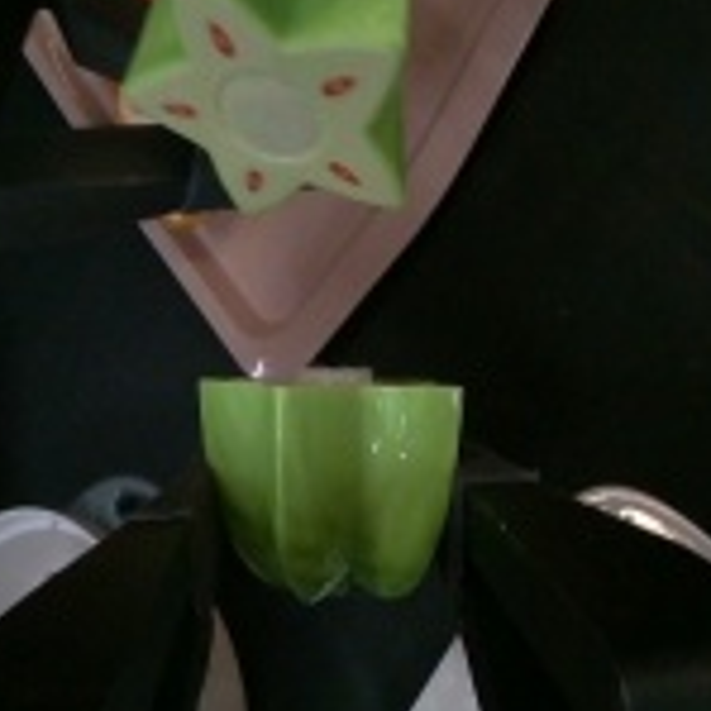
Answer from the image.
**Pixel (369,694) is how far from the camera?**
23.9 cm

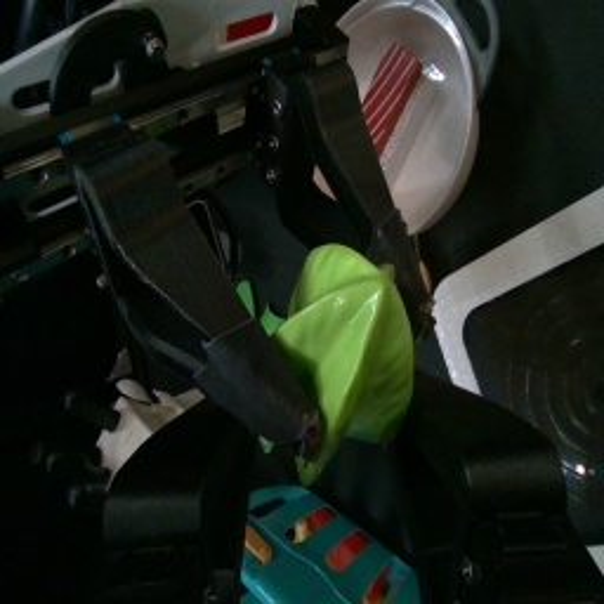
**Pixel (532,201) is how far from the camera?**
24.3 cm

